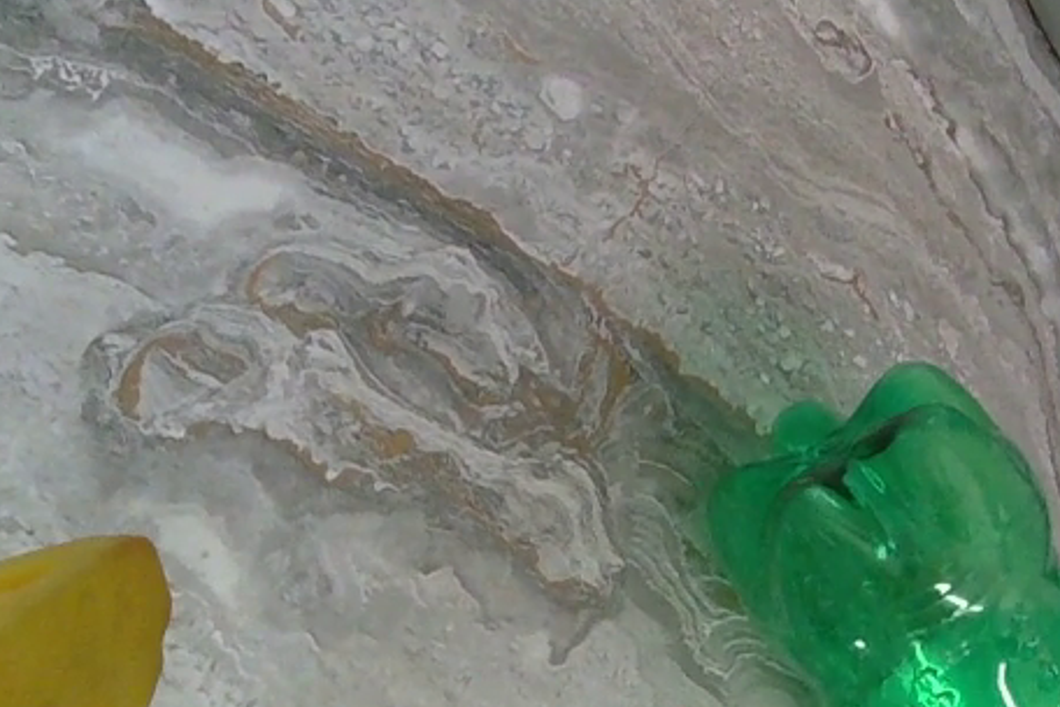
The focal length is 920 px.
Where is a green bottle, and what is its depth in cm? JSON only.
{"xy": [884, 547], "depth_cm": 15.8}
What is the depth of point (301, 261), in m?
0.168
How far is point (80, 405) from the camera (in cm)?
14.5
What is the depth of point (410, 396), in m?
0.171
